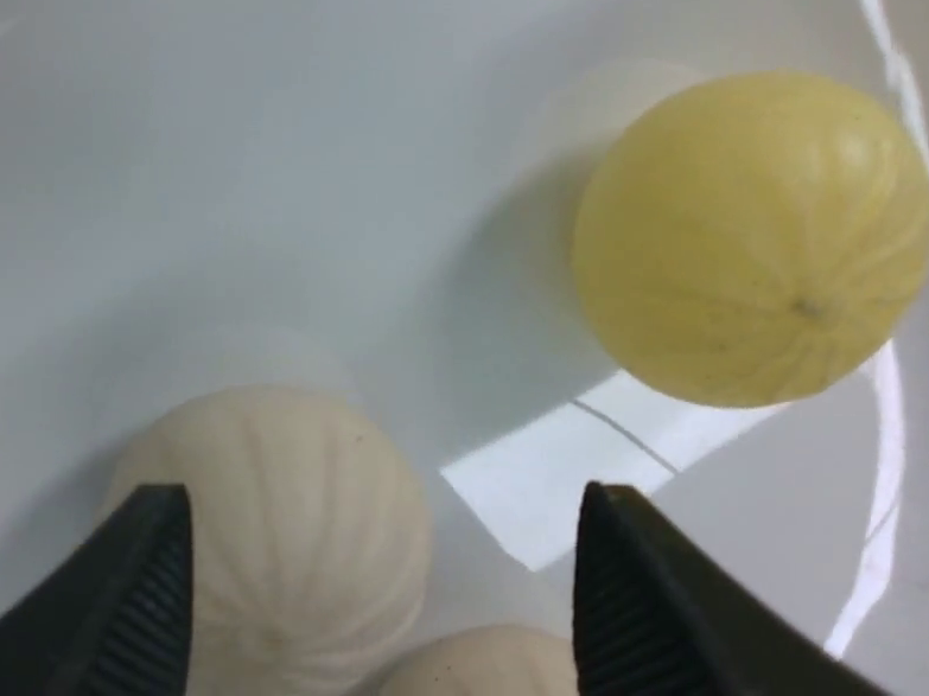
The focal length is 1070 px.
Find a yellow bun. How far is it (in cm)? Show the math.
Pixel: (755, 234)
Edges: (586, 317), (923, 162)
Apparent size = sqrt((923 - 586)^2 + (317 - 162)^2) = 371 px
Physical size: about 5.4 cm
Distance = focal length * physical size / apparent size = 1070 * 5.4 / 371 = 15.6 cm
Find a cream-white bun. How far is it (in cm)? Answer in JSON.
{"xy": [291, 517], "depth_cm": 14.7}
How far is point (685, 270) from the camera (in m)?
0.16
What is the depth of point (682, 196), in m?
0.16
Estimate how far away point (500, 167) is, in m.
0.18
